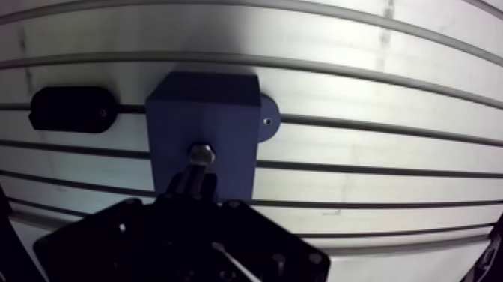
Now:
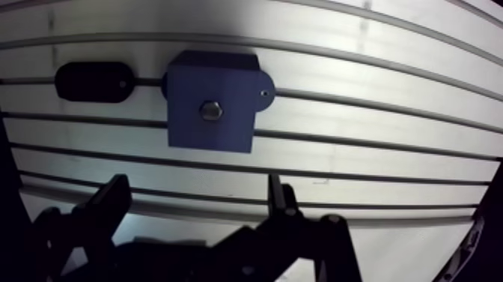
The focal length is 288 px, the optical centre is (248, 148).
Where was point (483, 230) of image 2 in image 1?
[499, 247]
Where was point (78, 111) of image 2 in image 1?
[59, 140]
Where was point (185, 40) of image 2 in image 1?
[172, 59]
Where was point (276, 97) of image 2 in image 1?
[282, 124]
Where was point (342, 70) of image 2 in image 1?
[359, 91]
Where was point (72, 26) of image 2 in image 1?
[45, 46]
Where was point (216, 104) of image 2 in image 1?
[207, 148]
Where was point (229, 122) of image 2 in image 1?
[225, 166]
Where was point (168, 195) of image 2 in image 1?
hidden
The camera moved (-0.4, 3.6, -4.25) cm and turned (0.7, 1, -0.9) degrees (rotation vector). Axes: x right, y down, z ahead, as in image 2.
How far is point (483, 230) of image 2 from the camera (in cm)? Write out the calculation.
Match in image 1: (499, 247)
Lens distortion: too large to triangulate
Depth by eye ≈ 42.1 cm
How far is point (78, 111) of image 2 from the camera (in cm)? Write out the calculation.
Match in image 1: (59, 140)
Lens distortion: too large to triangulate
Depth by eye ≈ 30.4 cm
